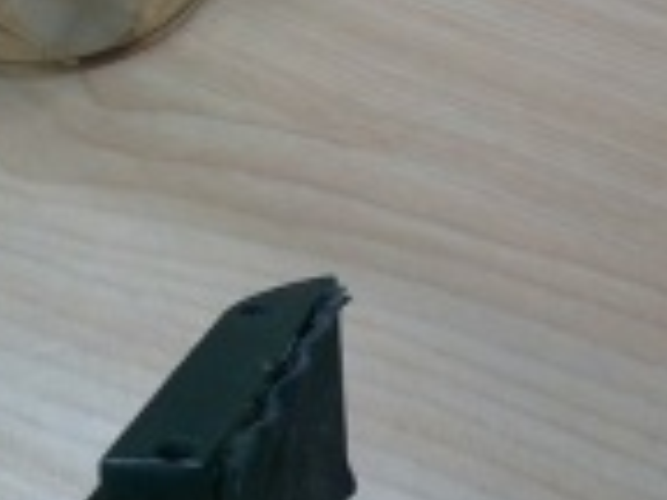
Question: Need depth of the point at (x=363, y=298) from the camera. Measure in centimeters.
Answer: 19.6

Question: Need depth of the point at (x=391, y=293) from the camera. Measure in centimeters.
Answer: 19.6

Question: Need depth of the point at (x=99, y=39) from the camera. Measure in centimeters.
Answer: 24.2

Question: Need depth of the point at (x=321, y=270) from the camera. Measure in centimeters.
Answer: 20.2

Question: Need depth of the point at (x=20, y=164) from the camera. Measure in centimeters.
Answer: 23.0

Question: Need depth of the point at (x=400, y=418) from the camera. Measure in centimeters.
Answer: 17.9

